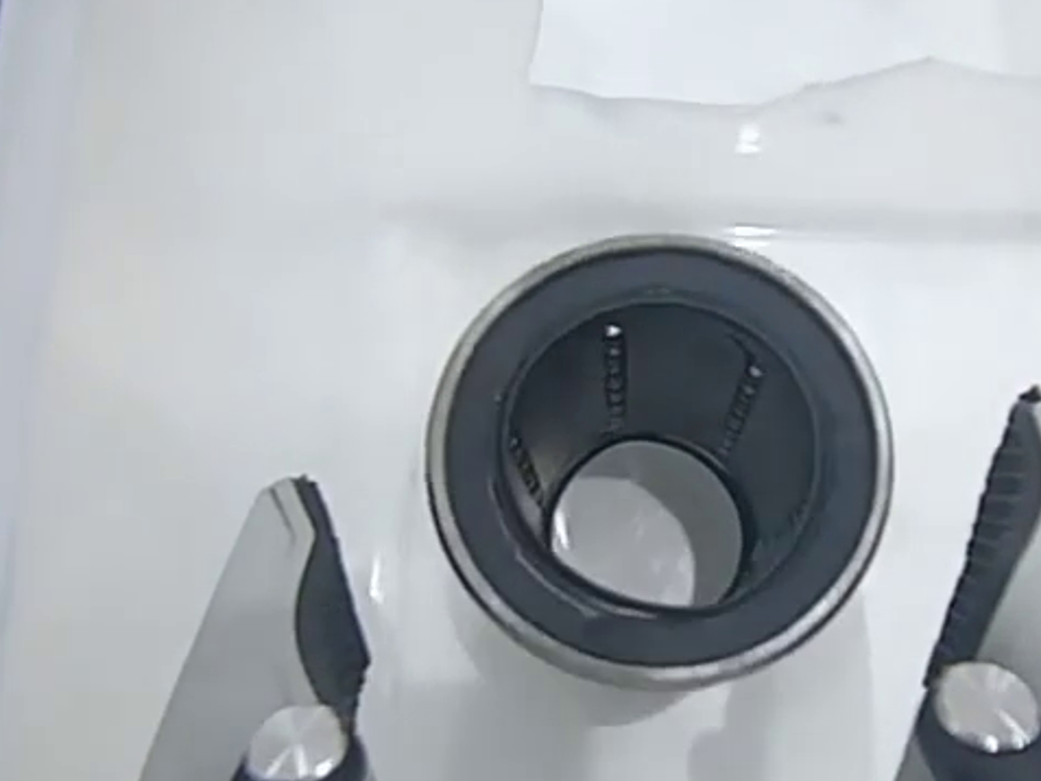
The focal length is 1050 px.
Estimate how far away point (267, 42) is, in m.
0.138
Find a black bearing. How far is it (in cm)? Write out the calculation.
Pixel: (653, 644)
Edge pixels: (426, 462), (891, 462)
Size in pixels = 891 - 426 = 465 px
True size ≈ 5.1 cm
Distance from the camera = focal length × true size / size in pixels = 1050 × 5.1 / 465 = 11.5 cm
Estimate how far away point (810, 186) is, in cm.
18.5
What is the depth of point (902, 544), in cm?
18.4
